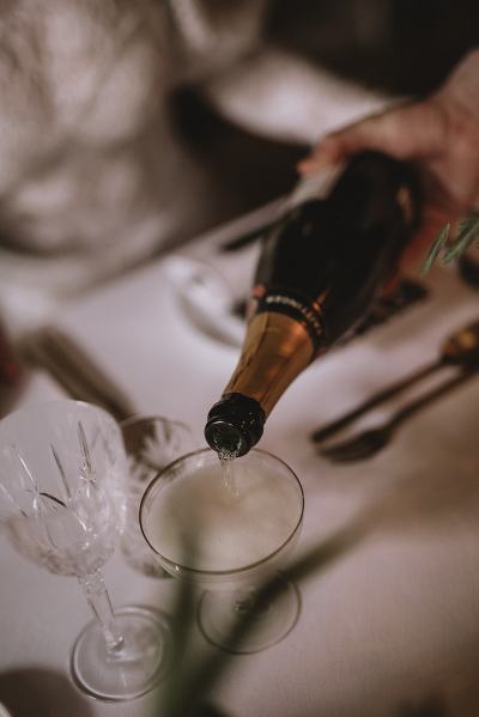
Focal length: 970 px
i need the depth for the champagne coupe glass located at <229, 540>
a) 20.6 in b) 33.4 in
a

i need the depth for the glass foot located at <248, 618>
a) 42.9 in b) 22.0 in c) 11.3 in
b

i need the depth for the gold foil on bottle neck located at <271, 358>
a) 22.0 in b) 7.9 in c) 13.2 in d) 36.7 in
a

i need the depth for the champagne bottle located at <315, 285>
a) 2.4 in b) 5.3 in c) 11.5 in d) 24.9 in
d

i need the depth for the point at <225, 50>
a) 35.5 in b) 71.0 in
a

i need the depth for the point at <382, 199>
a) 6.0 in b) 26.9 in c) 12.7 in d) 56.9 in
b

